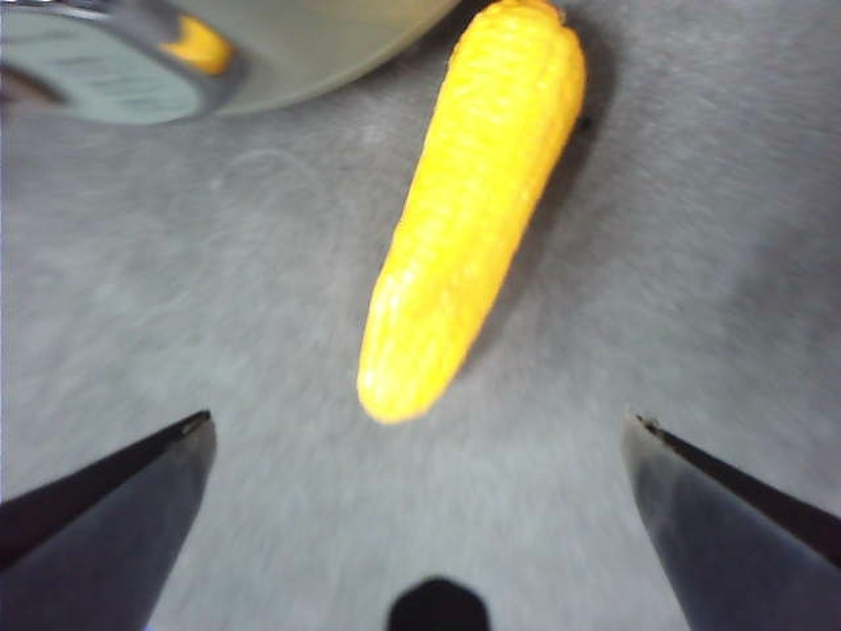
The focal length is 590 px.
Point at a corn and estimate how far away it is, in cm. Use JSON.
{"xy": [513, 91], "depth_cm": 16.8}
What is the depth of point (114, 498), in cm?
9.0
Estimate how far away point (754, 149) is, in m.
0.19
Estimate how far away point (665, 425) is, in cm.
19.6
